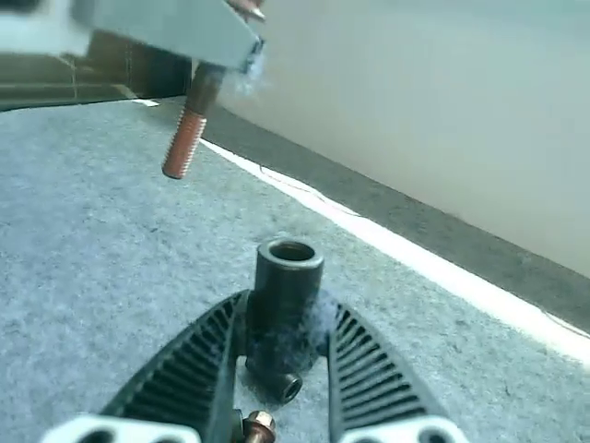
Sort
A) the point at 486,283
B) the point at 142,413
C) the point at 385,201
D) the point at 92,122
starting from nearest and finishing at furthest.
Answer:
the point at 142,413
the point at 486,283
the point at 385,201
the point at 92,122

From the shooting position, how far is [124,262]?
0.335m

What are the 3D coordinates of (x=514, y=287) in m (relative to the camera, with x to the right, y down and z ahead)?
(0.194, 0.060, 0.388)

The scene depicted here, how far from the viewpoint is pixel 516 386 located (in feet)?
0.934

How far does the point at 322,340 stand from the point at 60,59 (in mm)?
693

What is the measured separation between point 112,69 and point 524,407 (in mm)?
715

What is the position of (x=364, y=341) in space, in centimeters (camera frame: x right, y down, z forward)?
(1.5, 3.0, 10.3)

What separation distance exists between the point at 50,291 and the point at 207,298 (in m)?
0.109

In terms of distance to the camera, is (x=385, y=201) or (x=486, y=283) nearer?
(x=486, y=283)

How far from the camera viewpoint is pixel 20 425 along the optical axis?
213mm

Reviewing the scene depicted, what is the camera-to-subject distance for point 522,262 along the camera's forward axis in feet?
1.407

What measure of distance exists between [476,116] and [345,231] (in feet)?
0.627

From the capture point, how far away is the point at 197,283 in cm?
32.5

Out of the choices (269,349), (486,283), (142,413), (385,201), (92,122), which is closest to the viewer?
(142,413)

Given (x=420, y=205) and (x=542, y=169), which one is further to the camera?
(x=420, y=205)

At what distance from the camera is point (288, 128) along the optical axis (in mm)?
637

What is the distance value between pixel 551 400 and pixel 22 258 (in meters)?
0.396

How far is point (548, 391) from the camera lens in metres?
0.285

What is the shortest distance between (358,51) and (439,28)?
0.107 m

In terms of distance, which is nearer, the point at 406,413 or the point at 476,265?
the point at 406,413

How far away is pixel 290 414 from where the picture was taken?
0.242 m

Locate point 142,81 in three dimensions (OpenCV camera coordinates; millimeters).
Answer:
(-281, -242, 719)

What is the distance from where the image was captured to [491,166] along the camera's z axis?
0.456 meters
